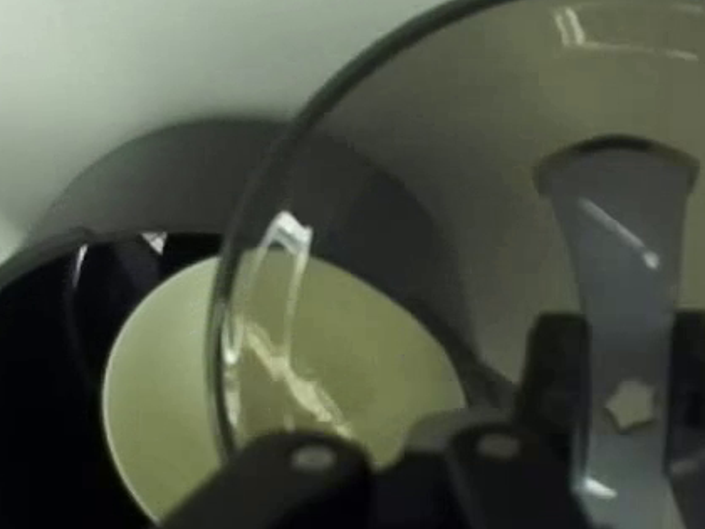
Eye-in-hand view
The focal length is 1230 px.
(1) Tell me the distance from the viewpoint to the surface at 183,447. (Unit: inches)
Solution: ~11.0 inches
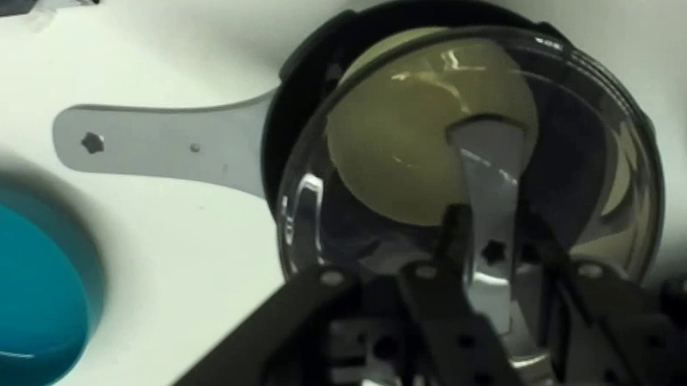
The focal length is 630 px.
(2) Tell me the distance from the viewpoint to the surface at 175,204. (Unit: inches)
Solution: ~12.2 inches
